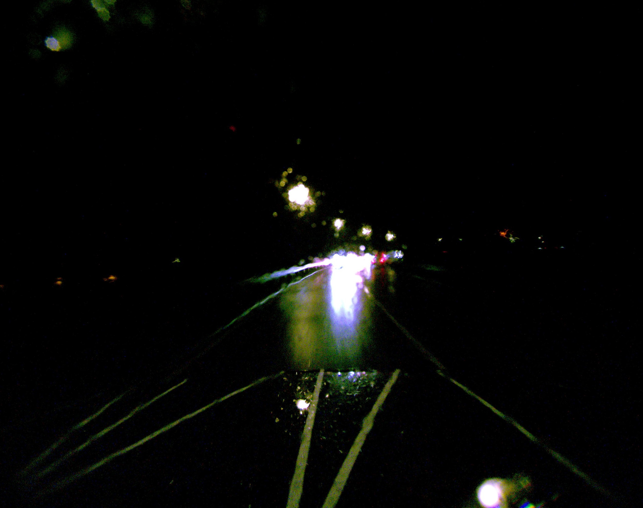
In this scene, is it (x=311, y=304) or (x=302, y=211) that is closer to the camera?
(x=311, y=304)

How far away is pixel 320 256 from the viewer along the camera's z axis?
56.4 metres

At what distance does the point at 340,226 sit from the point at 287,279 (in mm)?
28936

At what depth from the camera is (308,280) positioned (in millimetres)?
15344

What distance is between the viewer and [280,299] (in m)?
8.87

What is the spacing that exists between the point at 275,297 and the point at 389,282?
282 inches

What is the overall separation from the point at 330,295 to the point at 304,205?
12.8 meters

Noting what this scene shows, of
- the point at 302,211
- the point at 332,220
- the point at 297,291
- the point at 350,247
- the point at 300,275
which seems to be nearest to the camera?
the point at 297,291

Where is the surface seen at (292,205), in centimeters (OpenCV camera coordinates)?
(-247, -421, 1871)

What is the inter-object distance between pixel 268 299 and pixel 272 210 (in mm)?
12550

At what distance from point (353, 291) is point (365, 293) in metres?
0.85

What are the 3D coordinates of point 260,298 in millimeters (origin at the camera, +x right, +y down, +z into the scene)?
(-2387, 1586, 8627)

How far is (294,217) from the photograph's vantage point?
776 inches

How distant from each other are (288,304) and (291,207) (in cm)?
1228

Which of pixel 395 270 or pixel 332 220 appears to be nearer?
pixel 395 270

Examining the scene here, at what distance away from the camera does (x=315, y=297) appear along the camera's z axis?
910 centimetres

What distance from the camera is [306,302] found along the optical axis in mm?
8097

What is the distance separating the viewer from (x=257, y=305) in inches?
295

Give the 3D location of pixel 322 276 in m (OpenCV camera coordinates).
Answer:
(-0.05, 1.58, 17.67)

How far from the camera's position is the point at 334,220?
44.1 m

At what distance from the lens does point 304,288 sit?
11.7 m

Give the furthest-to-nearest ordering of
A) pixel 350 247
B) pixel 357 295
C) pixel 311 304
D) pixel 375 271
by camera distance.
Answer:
pixel 350 247
pixel 375 271
pixel 357 295
pixel 311 304

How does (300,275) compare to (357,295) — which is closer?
(357,295)
